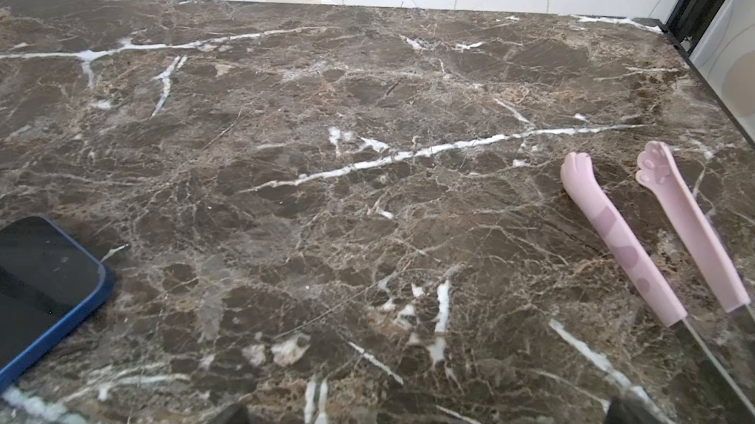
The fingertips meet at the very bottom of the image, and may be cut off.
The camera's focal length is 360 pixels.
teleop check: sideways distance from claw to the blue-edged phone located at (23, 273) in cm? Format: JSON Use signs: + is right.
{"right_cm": -18.5}
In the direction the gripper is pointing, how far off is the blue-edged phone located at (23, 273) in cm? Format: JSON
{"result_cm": 7.7}
